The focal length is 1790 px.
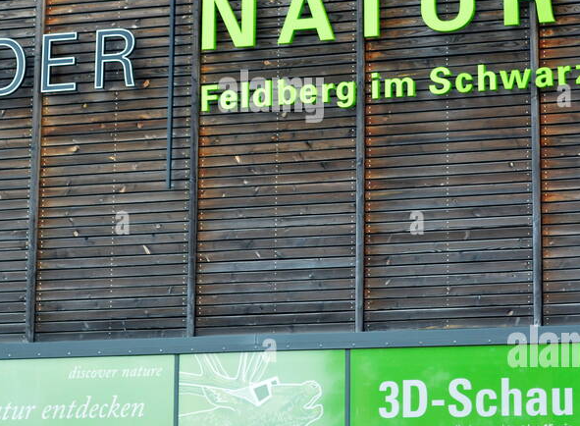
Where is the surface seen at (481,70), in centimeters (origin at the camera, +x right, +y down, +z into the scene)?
(189, -141, 1764)

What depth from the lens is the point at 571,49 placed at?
57.2 ft

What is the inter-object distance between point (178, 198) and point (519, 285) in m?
3.62

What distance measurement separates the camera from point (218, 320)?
18050mm

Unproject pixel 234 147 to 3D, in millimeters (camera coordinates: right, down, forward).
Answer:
(-573, -668, 18311)

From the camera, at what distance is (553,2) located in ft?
57.6

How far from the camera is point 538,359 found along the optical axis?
16937mm

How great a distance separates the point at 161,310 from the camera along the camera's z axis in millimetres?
18259

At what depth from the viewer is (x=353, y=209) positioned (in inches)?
701

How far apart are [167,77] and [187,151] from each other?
0.84 m

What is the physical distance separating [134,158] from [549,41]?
14.5 feet

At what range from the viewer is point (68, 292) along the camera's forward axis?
18.6 meters

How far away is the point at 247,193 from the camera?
1816cm

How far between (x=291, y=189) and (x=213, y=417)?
240 cm

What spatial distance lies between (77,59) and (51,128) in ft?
2.55

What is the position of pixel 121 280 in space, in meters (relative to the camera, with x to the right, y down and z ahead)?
(-1.74, 0.69, 18.43)

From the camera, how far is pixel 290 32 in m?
18.2

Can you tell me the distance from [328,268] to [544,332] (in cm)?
227
